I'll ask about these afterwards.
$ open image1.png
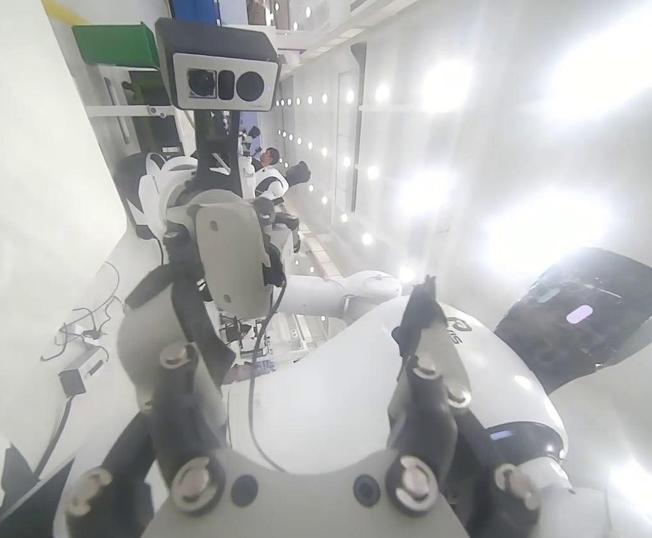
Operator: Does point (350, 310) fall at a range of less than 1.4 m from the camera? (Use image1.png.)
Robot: yep
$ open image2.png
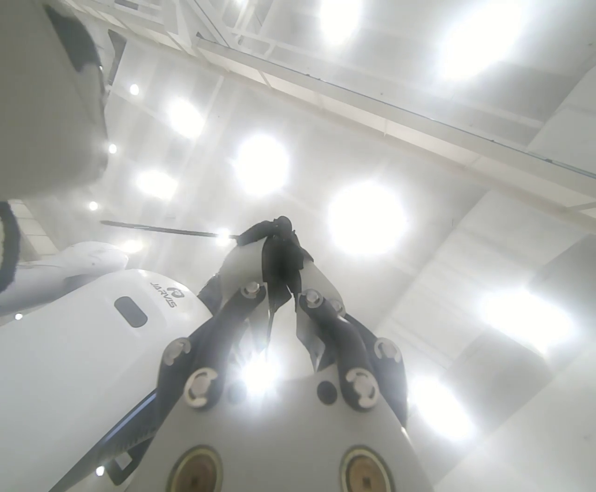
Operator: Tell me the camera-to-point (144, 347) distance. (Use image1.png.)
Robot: about 0.087 m
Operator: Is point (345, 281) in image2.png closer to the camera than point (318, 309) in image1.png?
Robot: nope
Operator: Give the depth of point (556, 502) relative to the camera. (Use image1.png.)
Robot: about 0.285 m
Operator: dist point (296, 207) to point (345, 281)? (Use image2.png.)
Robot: about 1.142 m
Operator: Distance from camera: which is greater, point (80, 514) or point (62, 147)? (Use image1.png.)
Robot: point (62, 147)
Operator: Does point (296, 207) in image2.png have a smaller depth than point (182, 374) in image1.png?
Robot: nope
